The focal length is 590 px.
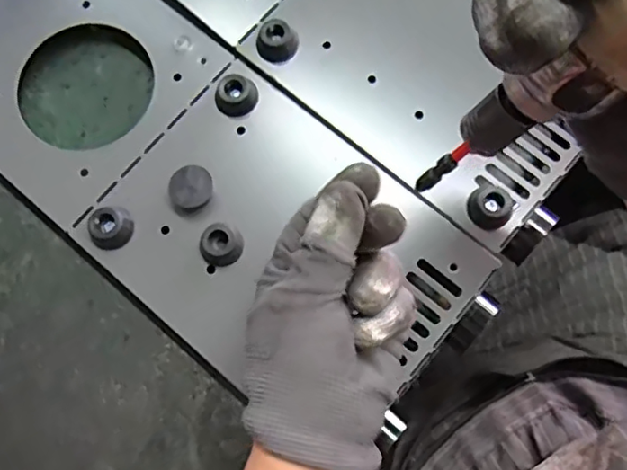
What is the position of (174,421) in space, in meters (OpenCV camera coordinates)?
(-0.080, 0.107, 0.335)

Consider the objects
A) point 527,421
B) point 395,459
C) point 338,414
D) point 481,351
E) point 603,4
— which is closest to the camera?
point 603,4

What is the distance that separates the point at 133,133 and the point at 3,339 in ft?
0.476

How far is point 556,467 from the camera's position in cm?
30.3

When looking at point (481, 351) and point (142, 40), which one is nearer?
point (142, 40)

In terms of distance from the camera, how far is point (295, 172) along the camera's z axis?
35.5 cm

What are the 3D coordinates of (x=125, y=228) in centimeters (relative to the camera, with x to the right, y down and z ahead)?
(-10.9, -0.4, 34.2)

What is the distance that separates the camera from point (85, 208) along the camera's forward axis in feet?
1.156

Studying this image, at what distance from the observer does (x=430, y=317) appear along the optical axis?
1.073ft

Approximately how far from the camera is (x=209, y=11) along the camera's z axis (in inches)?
14.97

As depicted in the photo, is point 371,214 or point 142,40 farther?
point 142,40

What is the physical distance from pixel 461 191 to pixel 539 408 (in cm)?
15.8

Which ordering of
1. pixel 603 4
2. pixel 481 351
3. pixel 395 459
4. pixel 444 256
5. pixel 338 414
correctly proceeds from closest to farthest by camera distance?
pixel 603 4
pixel 338 414
pixel 444 256
pixel 395 459
pixel 481 351

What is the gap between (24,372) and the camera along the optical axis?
0.343 metres

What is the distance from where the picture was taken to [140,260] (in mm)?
342

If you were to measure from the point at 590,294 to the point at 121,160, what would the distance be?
0.414m

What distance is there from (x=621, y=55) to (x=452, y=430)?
31.7 cm

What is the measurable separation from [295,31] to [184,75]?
2.97 inches

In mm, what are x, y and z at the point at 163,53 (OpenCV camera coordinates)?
(-95, -115, 376)

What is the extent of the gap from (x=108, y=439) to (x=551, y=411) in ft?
0.907

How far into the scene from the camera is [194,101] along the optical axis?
36.6 centimetres

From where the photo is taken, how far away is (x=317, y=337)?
0.815 ft
